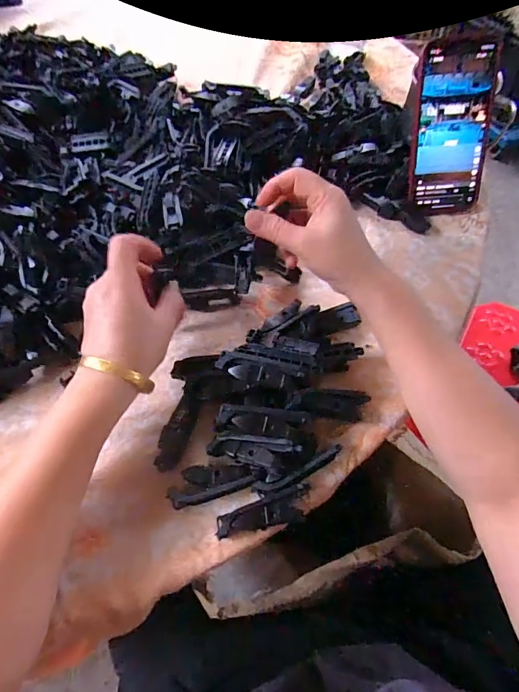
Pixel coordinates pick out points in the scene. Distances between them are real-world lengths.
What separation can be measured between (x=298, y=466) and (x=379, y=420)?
0.084 metres

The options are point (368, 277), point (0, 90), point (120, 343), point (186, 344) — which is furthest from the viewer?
point (0, 90)

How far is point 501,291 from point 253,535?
113.8 cm

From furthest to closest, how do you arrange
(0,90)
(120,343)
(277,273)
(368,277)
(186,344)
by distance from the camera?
(0,90), (277,273), (186,344), (368,277), (120,343)

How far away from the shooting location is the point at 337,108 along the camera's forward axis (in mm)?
477

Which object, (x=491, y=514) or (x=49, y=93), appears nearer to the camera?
(x=491, y=514)

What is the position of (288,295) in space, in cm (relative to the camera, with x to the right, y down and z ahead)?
(2.9, -5.2, 39.6)

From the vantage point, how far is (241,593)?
48.9cm

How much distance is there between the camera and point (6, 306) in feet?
1.105

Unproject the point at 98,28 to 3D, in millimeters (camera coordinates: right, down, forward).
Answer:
(-271, -533, 649)

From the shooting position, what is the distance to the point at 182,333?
0.368 metres

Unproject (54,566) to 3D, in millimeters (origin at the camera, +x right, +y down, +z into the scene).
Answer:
(-135, 145, 254)

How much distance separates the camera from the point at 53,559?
25.2cm

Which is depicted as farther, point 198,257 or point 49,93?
point 49,93

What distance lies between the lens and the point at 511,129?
1.184 meters

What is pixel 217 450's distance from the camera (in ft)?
1.010

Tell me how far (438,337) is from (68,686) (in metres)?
1.035

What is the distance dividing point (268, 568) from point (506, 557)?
1.107 feet

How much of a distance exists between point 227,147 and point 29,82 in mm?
276

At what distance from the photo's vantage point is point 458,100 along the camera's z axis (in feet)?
1.257

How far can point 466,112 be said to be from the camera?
38.8 cm

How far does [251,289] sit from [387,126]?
10.66 inches

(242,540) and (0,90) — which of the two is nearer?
(242,540)
